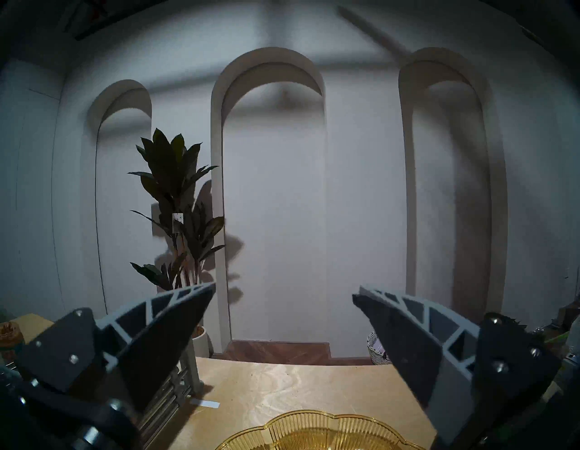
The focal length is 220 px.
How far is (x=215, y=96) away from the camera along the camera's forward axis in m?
1.520

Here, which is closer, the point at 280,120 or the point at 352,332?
the point at 352,332

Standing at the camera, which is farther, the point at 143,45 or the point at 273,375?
the point at 143,45

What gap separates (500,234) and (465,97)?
1090 mm

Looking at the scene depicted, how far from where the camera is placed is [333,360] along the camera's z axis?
1.448 metres

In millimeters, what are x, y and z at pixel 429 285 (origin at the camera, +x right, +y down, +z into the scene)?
(1064, 450, 1551)

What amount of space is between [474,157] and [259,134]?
65.14 inches

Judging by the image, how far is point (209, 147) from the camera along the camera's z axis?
148.4cm

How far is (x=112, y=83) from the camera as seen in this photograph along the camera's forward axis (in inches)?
60.72

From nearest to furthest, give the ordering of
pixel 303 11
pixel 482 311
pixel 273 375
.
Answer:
pixel 273 375 → pixel 303 11 → pixel 482 311

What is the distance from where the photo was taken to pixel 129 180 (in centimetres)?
174.6

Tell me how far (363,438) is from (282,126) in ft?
5.647

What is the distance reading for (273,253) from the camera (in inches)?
65.79

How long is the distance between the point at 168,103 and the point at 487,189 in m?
2.500

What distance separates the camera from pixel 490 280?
4.732ft

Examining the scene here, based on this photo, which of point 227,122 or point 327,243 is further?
point 227,122

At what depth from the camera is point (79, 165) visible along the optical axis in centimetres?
160.0

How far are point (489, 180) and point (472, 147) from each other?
289mm

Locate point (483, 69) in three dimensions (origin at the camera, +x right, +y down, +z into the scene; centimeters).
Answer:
(147.9, -117.6, 124.2)

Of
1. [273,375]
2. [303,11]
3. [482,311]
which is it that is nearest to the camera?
[273,375]

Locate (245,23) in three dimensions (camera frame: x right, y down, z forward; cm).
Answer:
(-31.3, -150.7, 141.3)

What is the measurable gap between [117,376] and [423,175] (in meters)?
1.851

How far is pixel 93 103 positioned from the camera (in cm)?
157.8
